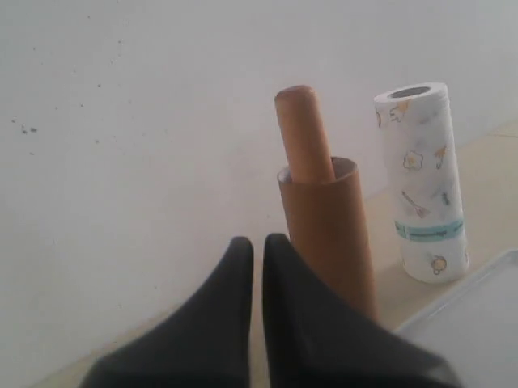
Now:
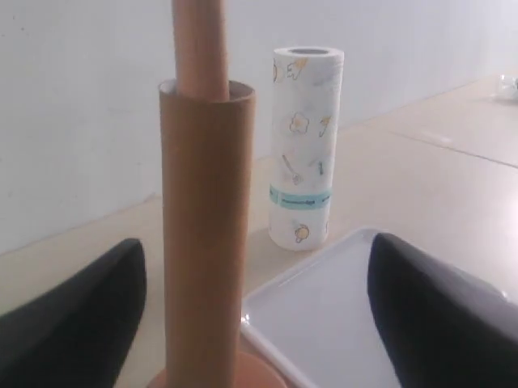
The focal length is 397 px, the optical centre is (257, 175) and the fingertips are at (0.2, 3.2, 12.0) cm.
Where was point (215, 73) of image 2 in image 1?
[320, 161]
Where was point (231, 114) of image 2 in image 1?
[338, 189]
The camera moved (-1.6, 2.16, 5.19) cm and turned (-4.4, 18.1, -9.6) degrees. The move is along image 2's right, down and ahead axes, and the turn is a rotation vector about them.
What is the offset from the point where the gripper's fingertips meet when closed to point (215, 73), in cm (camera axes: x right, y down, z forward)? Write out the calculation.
Same point in image 1: (320, 161)
Lens distortion: small
With the camera's turn undone = (320, 161) rotated by (4.4, -18.1, 9.6) degrees = (198, 130)
Parallax in y = 130 - 73 = 57 px
Pixels from centre = 130 - 175 = -45 px
Depth = (focal length * move down - pixels from centre * move ahead) / parallax = (397 * 2.16 - (-45) * 5.19) / 57 = (857.52 - (-233.55)) / 57 = 1091.07 / 57 = 19.1 cm
Right of the camera = (x - centre x) * depth / focal length = (215 - 257) * 19.1 / 397 = -2.0 cm
Down from the camera = (y - centre y) * depth / focal length = (73 - 175) * 19.1 / 397 = -4.9 cm
Offset = (right, down, depth) - fingertips = (-2.0, -4.9, 19.1) - (0.2, 3.2, 12.0) = (-2.2, -8.1, 7.1) cm
Between the fingers? no
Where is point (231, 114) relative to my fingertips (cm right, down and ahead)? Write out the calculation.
Same point in image 1: (338, 189)
Lens distortion: small
With the camera's turn undone = (338, 189) rotated by (4.4, -18.1, 9.6) degrees = (211, 161)
Parallax in y = 161 - 114 = 47 px
Pixels from centre = 161 - 175 = -14 px
Depth = (focal length * move down - pixels from centre * move ahead) / parallax = (397 * 2.16 - (-14) * 5.19) / 47 = (857.52 - (-72.66)) / 47 = 930.18 / 47 = 19.8 cm
Right of the camera = (x - centre x) * depth / focal length = (231 - 257) * 19.8 / 397 = -1.3 cm
Down from the camera = (y - centre y) * depth / focal length = (114 - 175) * 19.8 / 397 = -3.0 cm
Offset = (right, down, depth) - fingertips = (-1.3, -3.0, 19.8) - (0.2, 3.2, 12.0) = (-1.5, -6.2, 7.8) cm
Between the fingers? no
